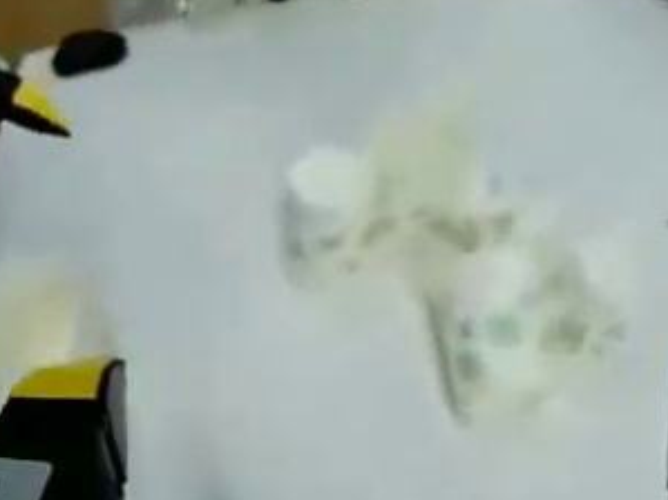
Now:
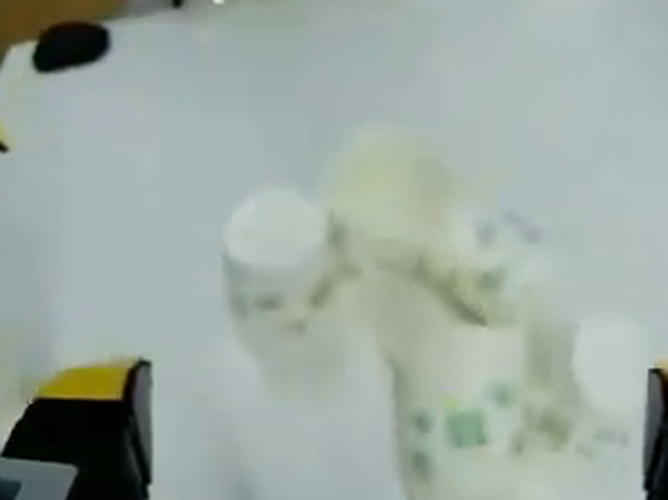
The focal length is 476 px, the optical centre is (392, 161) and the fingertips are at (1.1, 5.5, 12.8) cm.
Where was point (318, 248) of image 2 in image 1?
[368, 198]
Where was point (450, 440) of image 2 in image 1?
[490, 341]
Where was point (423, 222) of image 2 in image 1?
[447, 178]
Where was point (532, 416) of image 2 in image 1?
[553, 324]
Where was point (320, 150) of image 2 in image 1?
[339, 134]
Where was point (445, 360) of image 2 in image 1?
[480, 284]
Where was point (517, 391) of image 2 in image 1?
[538, 303]
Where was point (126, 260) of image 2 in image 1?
[173, 232]
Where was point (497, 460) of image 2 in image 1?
[529, 357]
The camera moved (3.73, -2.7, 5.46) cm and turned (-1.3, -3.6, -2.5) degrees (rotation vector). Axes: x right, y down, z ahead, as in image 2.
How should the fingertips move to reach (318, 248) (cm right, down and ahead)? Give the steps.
In image 1: (368, 198)
Lens distortion: small
With the camera's turn undone = (368, 198) rotated by (1.3, 3.6, 2.5) degrees = (397, 187)
Shift in x = 397 - 318 = 79 px
Pixels from centre = 397 - 392 = 5 px
Depth = (focal length * move right - pixels from centre * move ahead) / shift = (476 * 3.73 - 5 * 5.46) / 79 = (1775.48 - 27.3) / 79 = 1748.18 / 79 = 22.1 cm
Right of the camera = (x - centre x) * depth / focal length = (318 - 392) * 22.1 / 476 = -3.4 cm
Down from the camera = (y - centre y) * depth / focal length = (248 - 161) * 22.1 / 476 = 4.0 cm
Offset = (right, down, depth) - fingertips = (-3.4, 4.0, 22.1) - (1.1, 5.5, 12.8) = (-4.5, -1.5, 9.3) cm
Is that point where the fingertips would close? no
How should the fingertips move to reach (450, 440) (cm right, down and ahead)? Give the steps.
In image 1: (490, 341)
Lens distortion: too large to triangulate
Estimated depth ≈ 17.6 cm
Right of the camera ≈ 2.5 cm
Down from the camera ≈ 11.9 cm
Offset = (right, down, depth) - fingertips = (2.5, 11.9, 17.6) - (1.1, 5.5, 12.8) = (1.4, 6.4, 4.8) cm
Is that point where the fingertips would close? no
